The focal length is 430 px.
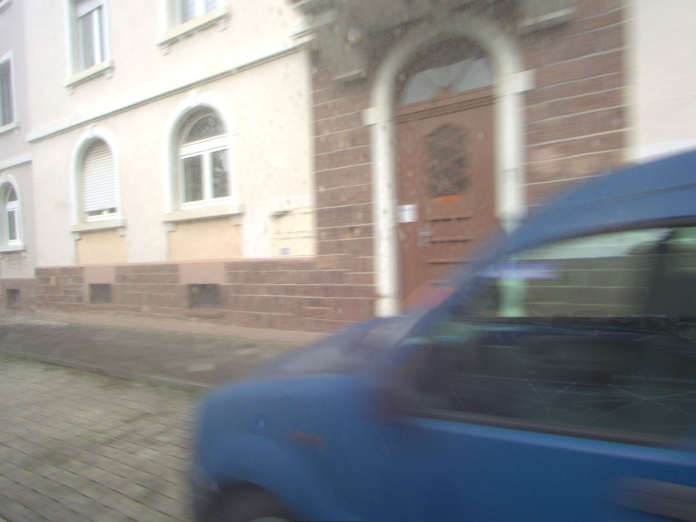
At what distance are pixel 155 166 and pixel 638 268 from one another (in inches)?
313

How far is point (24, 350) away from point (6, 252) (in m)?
6.54

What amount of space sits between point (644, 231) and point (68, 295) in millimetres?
10650

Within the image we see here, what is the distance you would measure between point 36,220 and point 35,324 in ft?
8.31

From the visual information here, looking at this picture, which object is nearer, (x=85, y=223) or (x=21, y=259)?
(x=85, y=223)

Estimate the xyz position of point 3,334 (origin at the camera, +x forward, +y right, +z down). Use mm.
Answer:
(8018, -6798, 1386)

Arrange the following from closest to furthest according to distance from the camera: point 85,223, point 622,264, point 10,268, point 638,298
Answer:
1. point 622,264
2. point 638,298
3. point 85,223
4. point 10,268

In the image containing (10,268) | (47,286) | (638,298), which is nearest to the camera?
(638,298)

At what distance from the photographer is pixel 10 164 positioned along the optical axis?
10.8 meters

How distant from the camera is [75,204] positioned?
8.91m

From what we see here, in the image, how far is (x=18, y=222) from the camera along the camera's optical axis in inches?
440

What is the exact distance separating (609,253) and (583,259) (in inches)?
2.7

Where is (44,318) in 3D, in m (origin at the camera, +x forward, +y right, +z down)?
(9.60, -7.12, 1.29)

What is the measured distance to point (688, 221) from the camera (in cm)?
105

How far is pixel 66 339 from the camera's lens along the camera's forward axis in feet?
23.4

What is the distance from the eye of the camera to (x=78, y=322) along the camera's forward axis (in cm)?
887

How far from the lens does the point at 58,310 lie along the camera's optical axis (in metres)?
9.38

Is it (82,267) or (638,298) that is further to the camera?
(82,267)

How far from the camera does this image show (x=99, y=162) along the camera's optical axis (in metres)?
8.76

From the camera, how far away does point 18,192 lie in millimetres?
10586

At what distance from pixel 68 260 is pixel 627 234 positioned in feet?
34.8

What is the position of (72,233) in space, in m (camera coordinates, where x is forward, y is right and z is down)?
(9.04, -6.04, -0.58)

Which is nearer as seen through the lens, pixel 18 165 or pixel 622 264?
pixel 622 264
